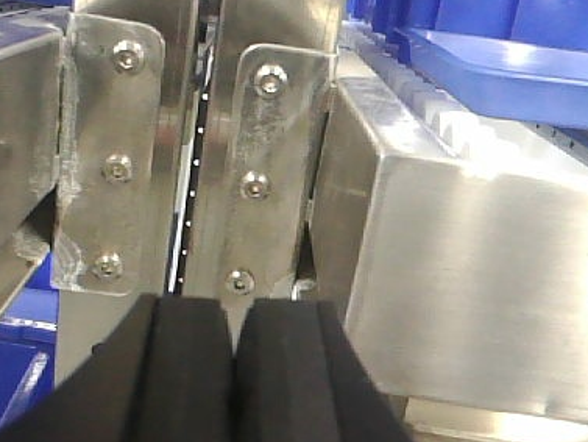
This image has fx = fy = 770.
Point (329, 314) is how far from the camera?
10.9cm.

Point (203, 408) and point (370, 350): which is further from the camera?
Point (370, 350).

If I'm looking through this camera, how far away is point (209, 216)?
25.9cm.

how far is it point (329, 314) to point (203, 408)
2.9cm.

